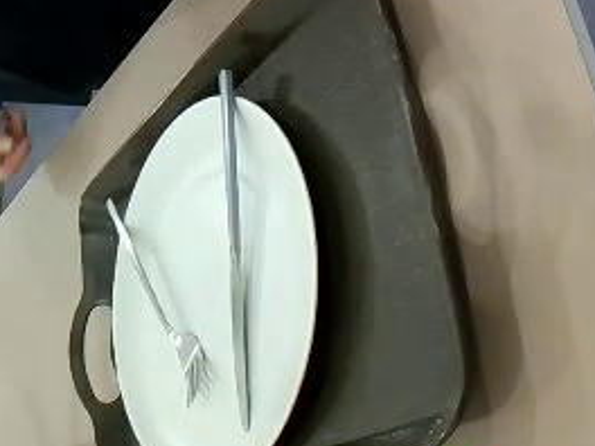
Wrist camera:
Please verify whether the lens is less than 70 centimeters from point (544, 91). yes
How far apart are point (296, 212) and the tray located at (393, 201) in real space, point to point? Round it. Looks like 6 centimeters.
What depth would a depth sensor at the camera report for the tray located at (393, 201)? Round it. About 42 centimeters.
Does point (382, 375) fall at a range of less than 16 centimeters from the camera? no
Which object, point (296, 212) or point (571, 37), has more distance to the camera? Point (296, 212).
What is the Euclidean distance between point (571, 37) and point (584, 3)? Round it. Roughly 104 centimeters in a straight line.
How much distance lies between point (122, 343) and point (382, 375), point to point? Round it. Approximately 27 centimeters.
